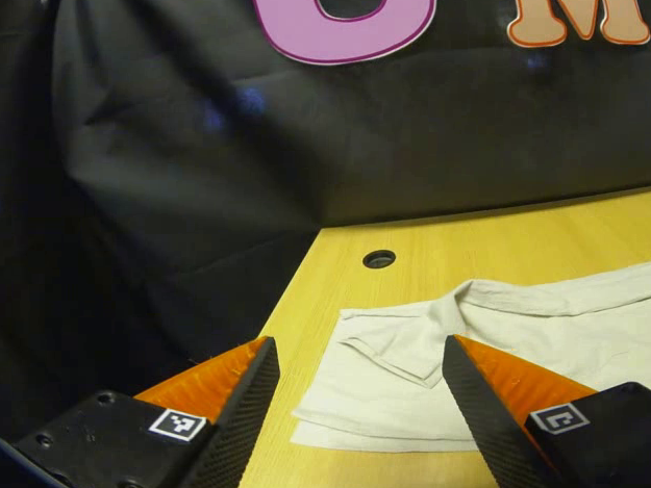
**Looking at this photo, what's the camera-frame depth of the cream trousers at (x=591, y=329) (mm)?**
260 mm, roughly.

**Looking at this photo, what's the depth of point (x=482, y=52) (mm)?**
367 mm, roughly.

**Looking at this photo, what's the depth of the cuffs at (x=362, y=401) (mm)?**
297 mm, roughly.

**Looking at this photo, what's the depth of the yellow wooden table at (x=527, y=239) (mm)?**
458 mm, roughly.

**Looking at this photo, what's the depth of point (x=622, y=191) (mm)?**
460 mm, roughly.

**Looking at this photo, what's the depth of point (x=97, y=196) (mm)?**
541 mm, roughly.

